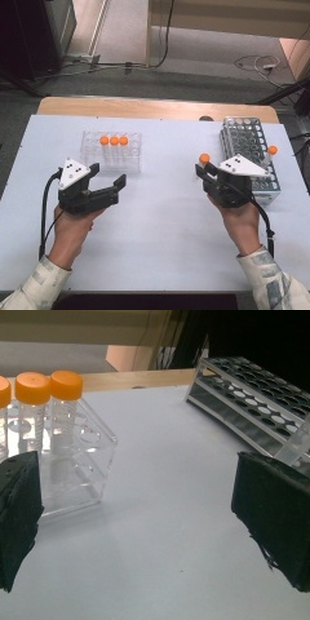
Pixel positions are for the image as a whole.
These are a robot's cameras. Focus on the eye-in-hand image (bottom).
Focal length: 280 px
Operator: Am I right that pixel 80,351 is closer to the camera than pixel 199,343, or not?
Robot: Nope
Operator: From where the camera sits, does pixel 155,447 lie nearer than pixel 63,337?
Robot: Yep
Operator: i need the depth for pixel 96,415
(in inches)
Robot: Around 9.2 inches
